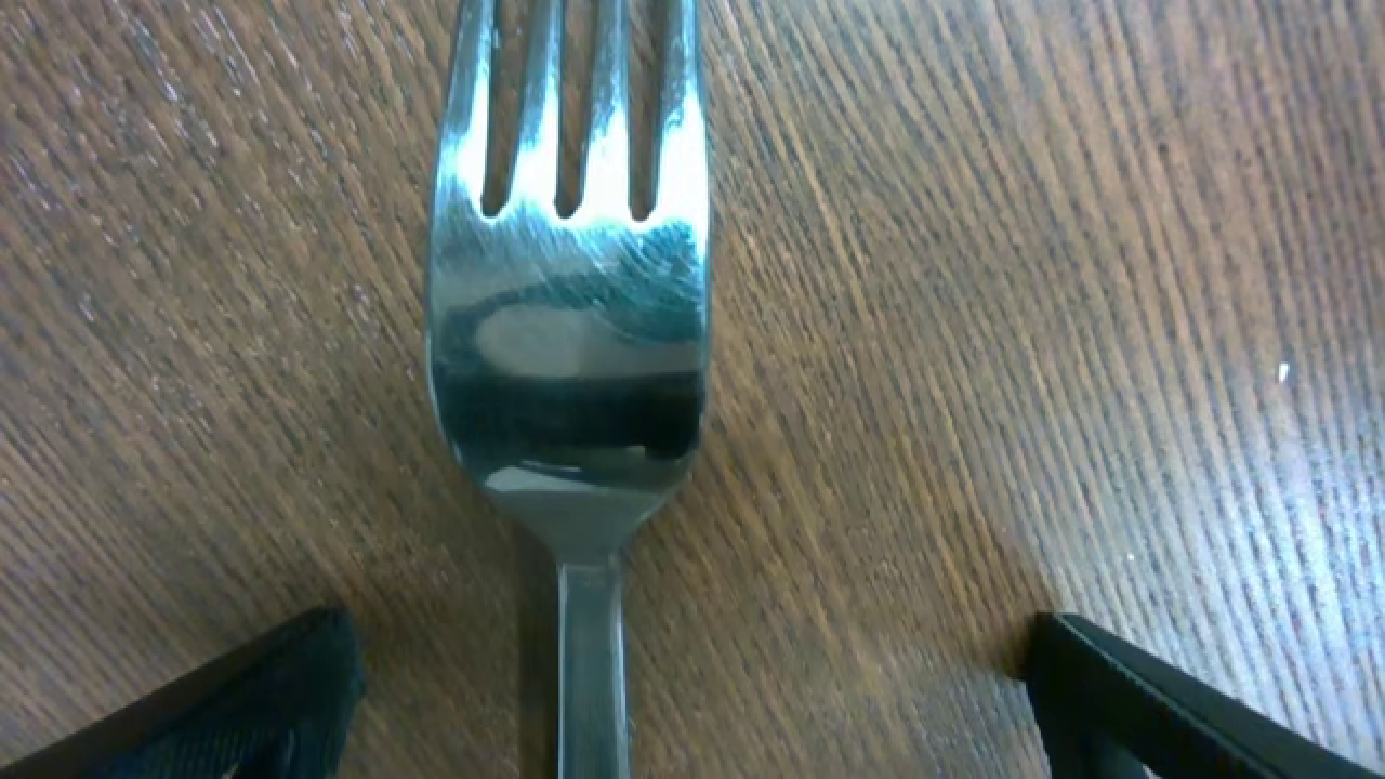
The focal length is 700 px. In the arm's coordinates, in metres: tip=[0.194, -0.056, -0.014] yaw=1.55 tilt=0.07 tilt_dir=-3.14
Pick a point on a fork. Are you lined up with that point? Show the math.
Fork: pixel (568, 345)
Where the gripper would land: (684, 635)
Gap right in the image ≈ -0.013 m
Gap up in the image ≈ 0.044 m
Image right, in the arm's axes = (cos(yaw), sin(yaw)) = (cos(1.55), sin(1.55)) = (0.021, 1.000)
Image up, in the arm's axes = (-sin(yaw), cos(yaw)) = (-1.000, 0.021)
Move = gap right × image right + gap up × image up = -0.013 × (0.021, 1.000) + 0.044 × (-1.000, 0.021) = (-0.044, -0.012) m
Target = tip + move = (0.194, -0.056) + (-0.044, -0.012) = (0.150, -0.068) m
Distance to move = √((-0.044)² + (-0.012)²) = 0.046 m
Lined up (within 0.02 m)? 0.046 ≥ 0.02, so no
